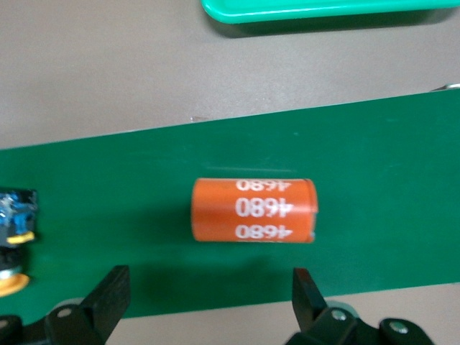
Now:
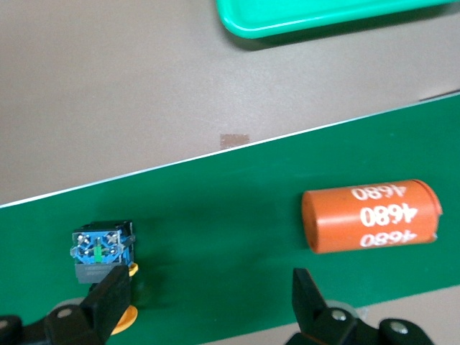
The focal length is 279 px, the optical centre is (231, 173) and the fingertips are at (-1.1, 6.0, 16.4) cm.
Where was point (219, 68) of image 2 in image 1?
[198, 51]
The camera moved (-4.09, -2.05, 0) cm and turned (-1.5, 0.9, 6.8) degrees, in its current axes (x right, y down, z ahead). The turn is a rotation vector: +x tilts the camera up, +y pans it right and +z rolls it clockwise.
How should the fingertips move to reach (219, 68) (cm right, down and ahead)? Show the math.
Match in image 1: (198, 51)
Lens distortion: small
Corrected for the turn = (198, 51) rotated by (1.5, -0.9, -6.8) degrees = (178, 47)
Parallax in x = 178 - 219 = -41 px
Pixels from centre = 178 - 231 = -53 px
Depth = (focal length · move right - pixels from centre · move ahead) / parallax = (279 · (-4.09) - (-53) · 0) / (-41) = (-1141.11 - 0) / (-41) = -1141.11 / (-41) = 27.8 cm
Right of the camera = (x - centre x) · depth / focal length = (219 - 231) · 27.8 / 279 = -1.2 cm
Down from the camera = (y - centre y) · depth / focal length = (68 - 173) · 27.8 / 279 = -10.5 cm
Offset = (right, down, depth) - fingertips = (-1.2, -10.5, 27.8) - (-1.1, 6.0, 16.4) = (-0.1, -16.5, 11.4) cm
Between the fingers? no
